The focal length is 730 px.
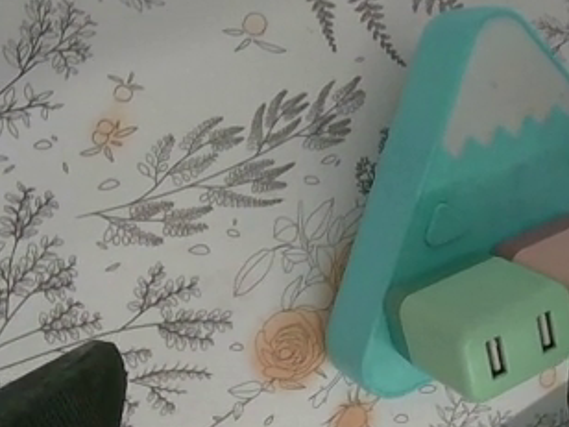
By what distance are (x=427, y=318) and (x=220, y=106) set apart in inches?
4.15

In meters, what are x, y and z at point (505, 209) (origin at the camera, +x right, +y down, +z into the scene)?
(0.076, -0.001, 0.246)

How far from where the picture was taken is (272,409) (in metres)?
0.261

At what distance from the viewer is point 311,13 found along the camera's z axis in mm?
268

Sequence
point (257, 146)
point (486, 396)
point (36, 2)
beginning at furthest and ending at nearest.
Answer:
point (257, 146)
point (36, 2)
point (486, 396)

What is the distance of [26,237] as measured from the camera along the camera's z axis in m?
0.239

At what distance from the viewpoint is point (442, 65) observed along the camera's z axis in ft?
0.778

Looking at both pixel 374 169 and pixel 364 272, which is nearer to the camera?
pixel 364 272

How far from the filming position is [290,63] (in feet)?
0.872

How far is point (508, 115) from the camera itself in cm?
23.9

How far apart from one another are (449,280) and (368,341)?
1.32 inches

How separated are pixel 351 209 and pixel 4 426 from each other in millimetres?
185

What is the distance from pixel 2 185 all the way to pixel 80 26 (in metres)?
0.057

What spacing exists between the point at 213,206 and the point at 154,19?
6.6 cm

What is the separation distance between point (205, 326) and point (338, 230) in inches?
2.37

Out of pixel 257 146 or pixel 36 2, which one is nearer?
pixel 36 2

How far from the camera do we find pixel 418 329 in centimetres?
21.6

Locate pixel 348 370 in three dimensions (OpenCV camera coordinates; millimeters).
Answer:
(22, 53, 242)

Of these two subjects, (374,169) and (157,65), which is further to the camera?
(374,169)

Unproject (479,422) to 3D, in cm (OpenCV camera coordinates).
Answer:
(8.0, 8.5, 28.6)

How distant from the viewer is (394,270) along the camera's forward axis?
9.09 inches

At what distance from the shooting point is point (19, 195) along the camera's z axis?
239 mm

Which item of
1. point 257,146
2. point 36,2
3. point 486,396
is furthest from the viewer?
point 257,146
